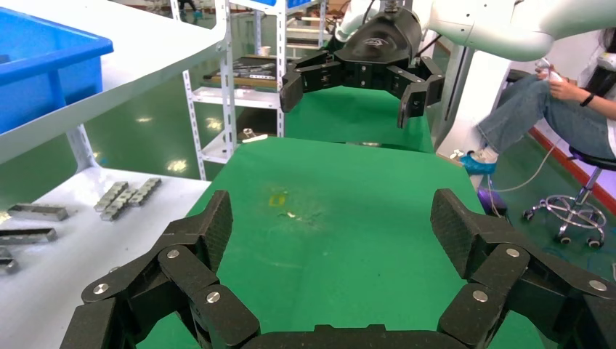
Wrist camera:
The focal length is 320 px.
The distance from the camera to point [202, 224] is 12.7cm.
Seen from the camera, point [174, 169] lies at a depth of 215.6cm.
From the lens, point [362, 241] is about 56.8cm away.
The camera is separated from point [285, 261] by 51.9cm.
